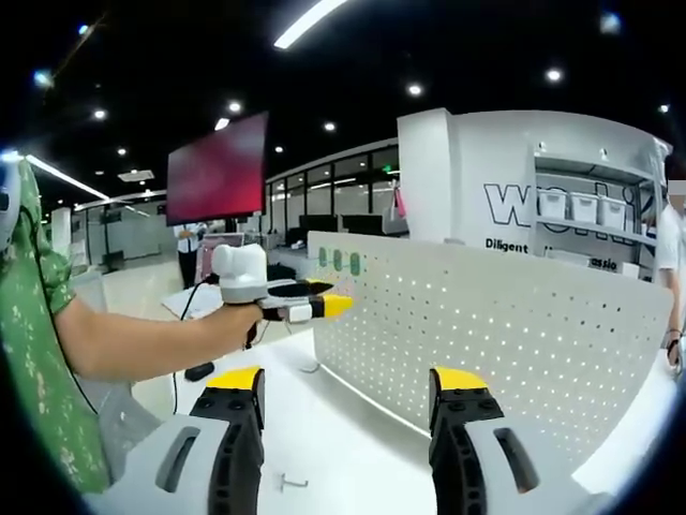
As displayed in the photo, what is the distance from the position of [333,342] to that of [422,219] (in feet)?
7.76

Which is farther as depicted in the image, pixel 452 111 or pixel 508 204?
pixel 452 111

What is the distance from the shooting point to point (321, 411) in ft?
1.39

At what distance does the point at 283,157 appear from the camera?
4.98m

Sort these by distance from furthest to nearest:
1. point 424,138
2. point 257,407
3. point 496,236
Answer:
point 424,138, point 496,236, point 257,407

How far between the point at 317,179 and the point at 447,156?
130.37 inches

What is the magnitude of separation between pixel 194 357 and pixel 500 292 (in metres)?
0.40

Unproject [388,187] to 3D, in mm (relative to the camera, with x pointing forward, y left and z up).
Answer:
(3676, -712, 1339)

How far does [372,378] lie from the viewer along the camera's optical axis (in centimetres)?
43.7

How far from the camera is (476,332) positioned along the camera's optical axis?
263 mm

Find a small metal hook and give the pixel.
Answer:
(286, 482)

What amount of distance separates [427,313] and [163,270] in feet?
19.51

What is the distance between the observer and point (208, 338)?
0.24m

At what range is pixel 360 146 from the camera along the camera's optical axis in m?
3.90

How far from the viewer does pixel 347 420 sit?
1.312 feet

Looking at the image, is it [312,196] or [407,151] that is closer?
[407,151]

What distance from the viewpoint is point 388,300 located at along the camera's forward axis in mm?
378

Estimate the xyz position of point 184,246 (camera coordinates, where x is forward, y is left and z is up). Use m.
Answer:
(3.150, 2.768, 0.330)
